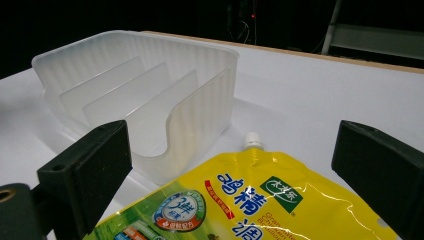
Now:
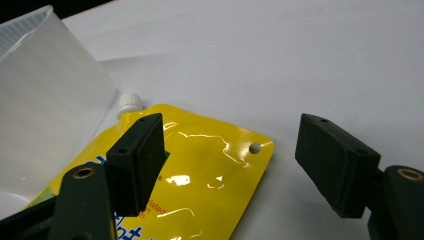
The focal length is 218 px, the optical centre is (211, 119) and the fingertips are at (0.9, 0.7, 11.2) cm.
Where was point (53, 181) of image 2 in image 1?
[184, 178]
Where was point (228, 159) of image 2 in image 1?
[357, 223]
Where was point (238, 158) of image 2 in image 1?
[367, 225]
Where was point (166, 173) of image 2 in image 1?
[299, 213]
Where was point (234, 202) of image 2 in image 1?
out of view
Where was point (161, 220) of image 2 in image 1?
out of view
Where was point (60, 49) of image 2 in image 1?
[229, 82]
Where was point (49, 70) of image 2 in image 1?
[219, 94]
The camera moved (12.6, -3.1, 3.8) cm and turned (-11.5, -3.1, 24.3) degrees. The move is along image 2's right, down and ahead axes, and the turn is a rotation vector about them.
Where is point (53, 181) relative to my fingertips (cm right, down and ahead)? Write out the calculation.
In image 1: (184, 178)
Lens distortion: small
With the camera's turn undone = (184, 178) rotated by (11.5, 3.1, -24.3) degrees = (213, 137)
Parallax in x = 213 - 53 = 160 px
Pixels from centre = 213 - 211 = 2 px
Depth = (focal length * move right - pixels from centre * move ahead) / parallax = (218 * 12.6 - 2 * 3.8) / 160 = (2746.8 - 7.6) / 160 = 2739.2 / 160 = 17.1 cm
Right of the camera = (x - centre x) * depth / focal length = (53 - 211) * 17.1 / 218 = -12.4 cm
Down from the camera = (y - centre y) * depth / focal length = (181 - 119) * 17.1 / 218 = 4.9 cm
Offset = (right, down, depth) - fingertips = (-12.4, 4.9, 17.1) - (0.9, 0.7, 11.2) = (-13.3, 4.2, 5.9) cm
Between the fingers? no
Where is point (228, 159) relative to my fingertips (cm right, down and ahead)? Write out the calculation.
In image 1: (357, 223)
Lens distortion: small
With the camera's turn undone = (357, 223) rotated by (11.5, 3.1, -24.3) degrees = (389, 108)
Parallax in x = 389 - 228 = 161 px
Pixels from centre = 389 - 211 = 178 px
Depth = (focal length * move right - pixels from centre * move ahead) / parallax = (218 * 12.6 - 178 * 3.8) / 161 = (2746.8 - 676.4) / 161 = 2070.4 / 161 = 12.9 cm
Right of the camera = (x - centre x) * depth / focal length = (228 - 211) * 12.9 / 218 = 1.0 cm
Down from the camera = (y - centre y) * depth / focal length = (159 - 119) * 12.9 / 218 = 2.4 cm
Offset = (right, down, depth) - fingertips = (1.0, 2.4, 12.9) - (0.9, 0.7, 11.2) = (0.1, 1.7, 1.7) cm
Between the fingers? no
